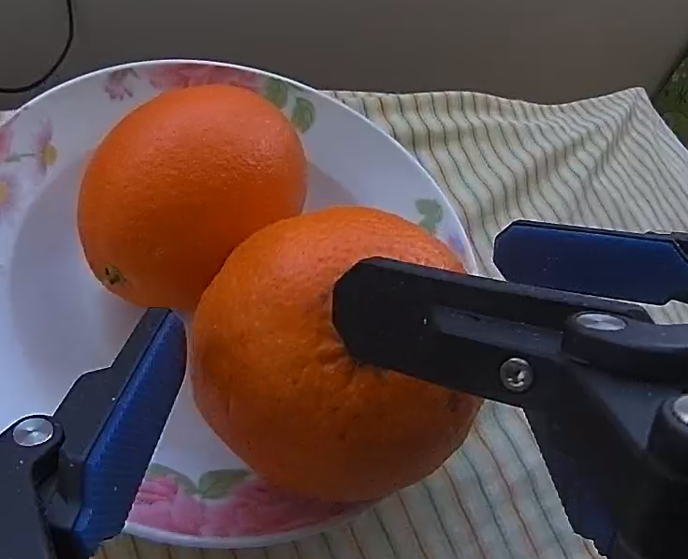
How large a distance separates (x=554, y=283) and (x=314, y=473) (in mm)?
83

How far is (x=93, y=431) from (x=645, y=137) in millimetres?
358

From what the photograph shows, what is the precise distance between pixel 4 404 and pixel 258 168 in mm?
97

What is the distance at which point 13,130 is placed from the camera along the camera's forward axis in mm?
172

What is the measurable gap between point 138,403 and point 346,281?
43mm

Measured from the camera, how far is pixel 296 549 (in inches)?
6.39

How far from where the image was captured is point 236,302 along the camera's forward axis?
12.2cm

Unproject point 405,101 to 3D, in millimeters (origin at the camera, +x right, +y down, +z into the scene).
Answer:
(31, -89, 279)

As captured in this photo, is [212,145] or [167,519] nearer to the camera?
[167,519]

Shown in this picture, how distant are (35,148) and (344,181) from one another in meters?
0.117

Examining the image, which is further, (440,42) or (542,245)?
(440,42)

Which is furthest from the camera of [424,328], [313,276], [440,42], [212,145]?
[440,42]

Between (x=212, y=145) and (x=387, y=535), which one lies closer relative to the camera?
(x=212, y=145)

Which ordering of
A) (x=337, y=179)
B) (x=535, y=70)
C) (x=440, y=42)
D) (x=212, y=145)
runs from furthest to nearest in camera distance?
(x=535, y=70) > (x=440, y=42) > (x=337, y=179) > (x=212, y=145)

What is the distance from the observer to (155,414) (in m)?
0.102

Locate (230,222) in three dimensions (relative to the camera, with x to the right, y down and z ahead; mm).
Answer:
(-30, -15, 153)

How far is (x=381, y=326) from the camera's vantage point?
101 millimetres

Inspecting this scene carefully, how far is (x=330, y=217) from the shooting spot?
13.4 centimetres

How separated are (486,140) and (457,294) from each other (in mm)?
215

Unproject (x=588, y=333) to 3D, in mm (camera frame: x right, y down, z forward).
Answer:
(31, 8, 70)

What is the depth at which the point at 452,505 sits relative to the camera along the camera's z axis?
182mm

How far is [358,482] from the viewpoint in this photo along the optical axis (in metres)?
0.122

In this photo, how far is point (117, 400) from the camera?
0.090 meters
